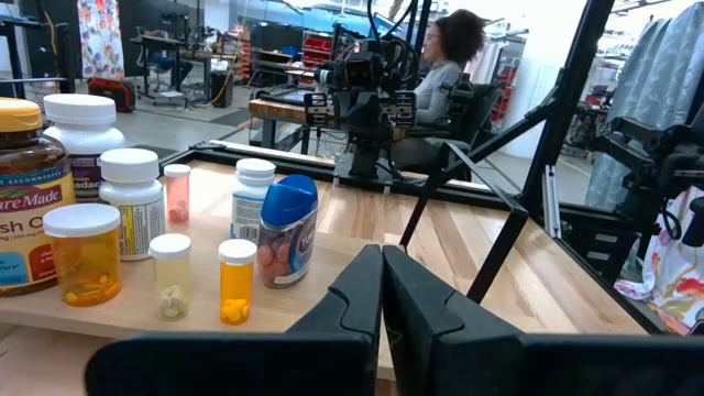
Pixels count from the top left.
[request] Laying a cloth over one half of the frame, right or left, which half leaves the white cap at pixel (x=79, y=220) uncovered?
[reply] right
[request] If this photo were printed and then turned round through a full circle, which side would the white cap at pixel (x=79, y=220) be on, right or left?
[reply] left
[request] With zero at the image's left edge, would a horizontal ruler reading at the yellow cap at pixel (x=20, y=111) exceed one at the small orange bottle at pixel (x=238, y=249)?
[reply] no
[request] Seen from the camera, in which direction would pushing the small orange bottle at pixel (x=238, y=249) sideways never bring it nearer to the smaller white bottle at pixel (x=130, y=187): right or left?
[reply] right
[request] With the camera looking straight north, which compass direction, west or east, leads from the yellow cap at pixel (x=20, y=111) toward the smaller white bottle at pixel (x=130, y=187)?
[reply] east
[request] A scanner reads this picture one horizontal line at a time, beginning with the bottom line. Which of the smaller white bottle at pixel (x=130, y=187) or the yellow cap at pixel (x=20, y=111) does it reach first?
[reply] the smaller white bottle
